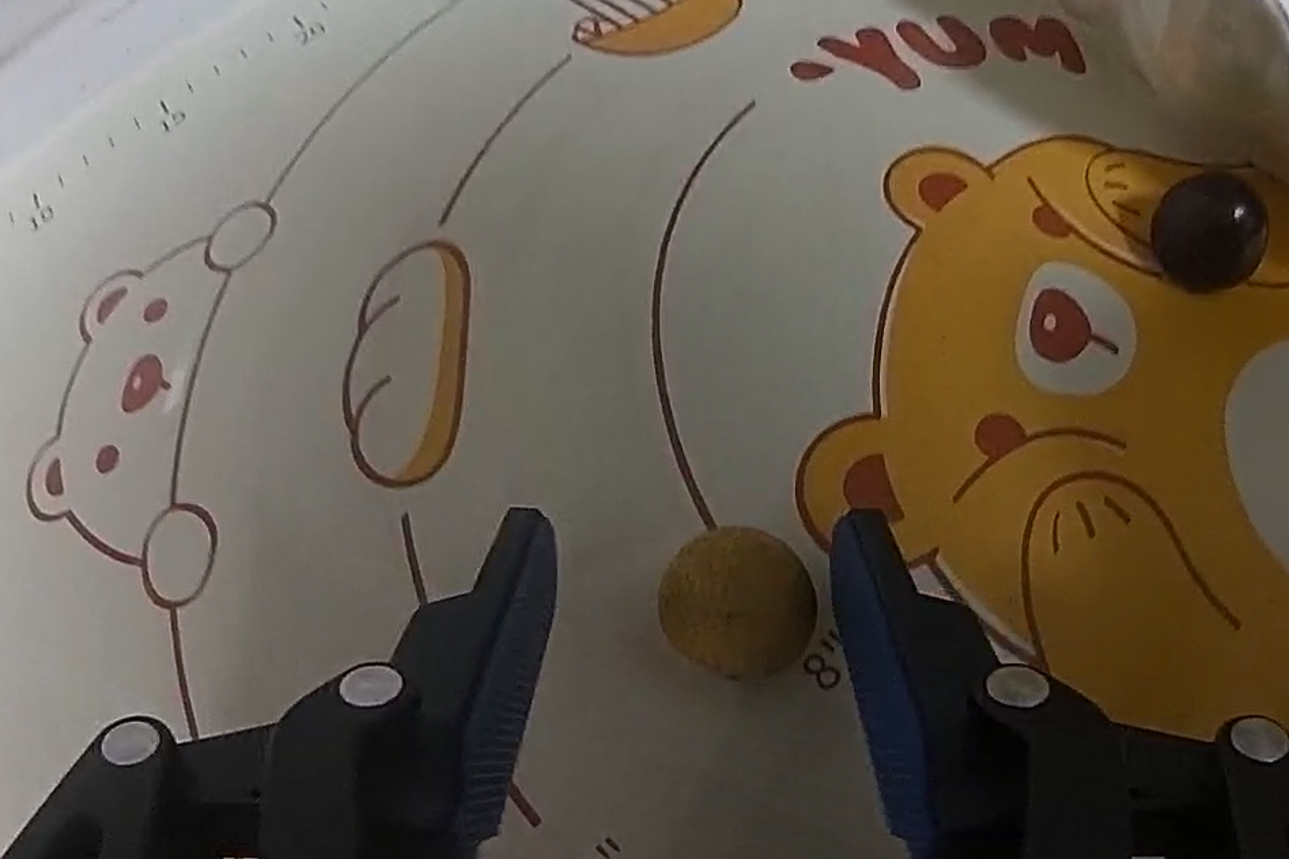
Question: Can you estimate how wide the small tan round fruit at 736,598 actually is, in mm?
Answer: 23 mm

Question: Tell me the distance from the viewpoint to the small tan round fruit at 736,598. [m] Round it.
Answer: 0.11 m

